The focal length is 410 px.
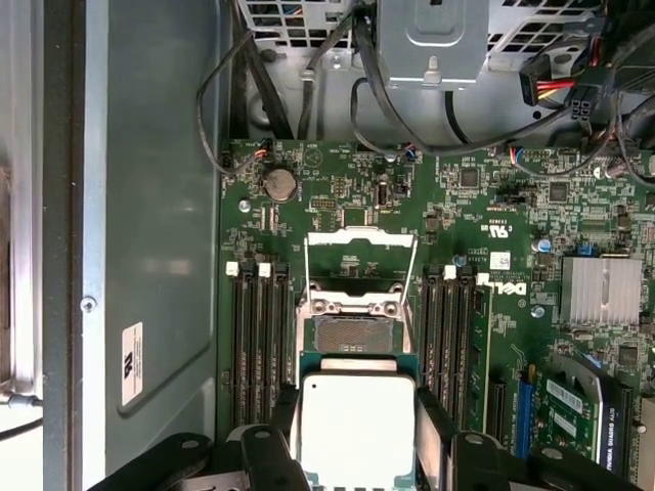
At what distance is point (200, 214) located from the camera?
23.9 cm

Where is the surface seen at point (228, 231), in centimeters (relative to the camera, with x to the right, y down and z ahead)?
(-6.4, -1.4, 27.0)

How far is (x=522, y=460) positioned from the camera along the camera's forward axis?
10.8 cm

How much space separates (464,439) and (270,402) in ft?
0.618

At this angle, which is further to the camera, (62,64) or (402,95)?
(402,95)

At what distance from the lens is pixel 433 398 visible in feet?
0.476

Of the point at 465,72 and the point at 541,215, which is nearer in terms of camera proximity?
the point at 465,72

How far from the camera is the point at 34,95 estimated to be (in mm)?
292

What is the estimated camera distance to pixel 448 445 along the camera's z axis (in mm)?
114

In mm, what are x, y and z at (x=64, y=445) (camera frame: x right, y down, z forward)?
(-79, 58, 121)

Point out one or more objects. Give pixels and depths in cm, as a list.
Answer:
- green motherboard (491, 195): 26.5 cm
- cpu (357, 426): 14.8 cm
- socket (353, 333): 26.8 cm

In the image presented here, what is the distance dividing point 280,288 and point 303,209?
5.5cm

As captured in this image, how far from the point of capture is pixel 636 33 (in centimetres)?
18.1

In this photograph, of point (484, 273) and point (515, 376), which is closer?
point (484, 273)

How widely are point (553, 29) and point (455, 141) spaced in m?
0.082

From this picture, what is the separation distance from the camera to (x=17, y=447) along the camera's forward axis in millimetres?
301

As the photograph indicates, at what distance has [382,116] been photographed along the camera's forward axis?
277 mm

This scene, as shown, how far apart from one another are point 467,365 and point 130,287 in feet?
0.690
